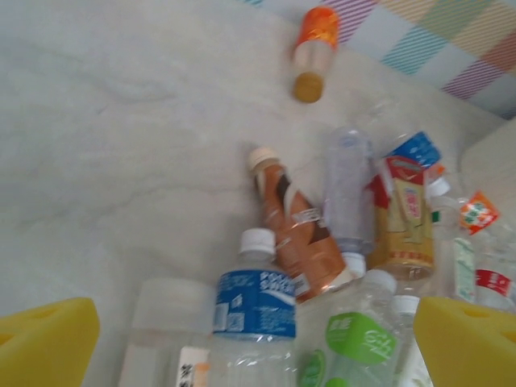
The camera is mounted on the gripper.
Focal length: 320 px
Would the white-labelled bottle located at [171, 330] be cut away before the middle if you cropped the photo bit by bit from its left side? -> yes
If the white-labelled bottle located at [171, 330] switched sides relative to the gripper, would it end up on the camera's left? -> no
